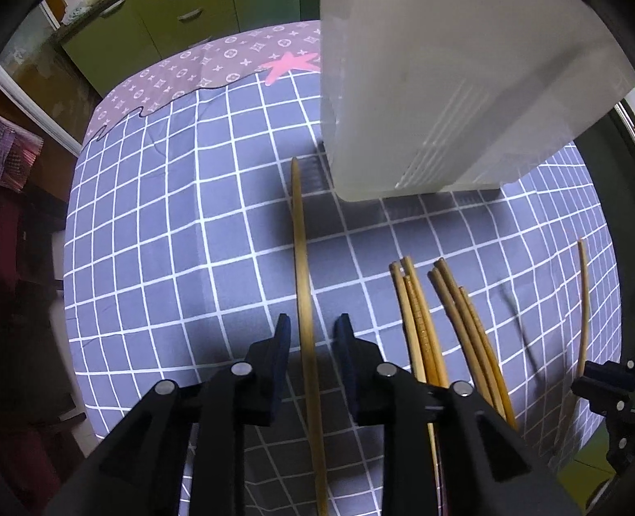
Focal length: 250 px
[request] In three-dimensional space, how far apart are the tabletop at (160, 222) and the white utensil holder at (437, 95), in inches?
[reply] 6.4 inches
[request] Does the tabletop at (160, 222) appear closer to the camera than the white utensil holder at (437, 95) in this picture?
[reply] nope
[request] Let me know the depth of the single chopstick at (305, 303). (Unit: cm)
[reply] 13.1 centimeters
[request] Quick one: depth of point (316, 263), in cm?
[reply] 13.6 centimeters
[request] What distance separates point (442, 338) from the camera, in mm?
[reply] 128 millimeters
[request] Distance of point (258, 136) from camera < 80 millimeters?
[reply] nope
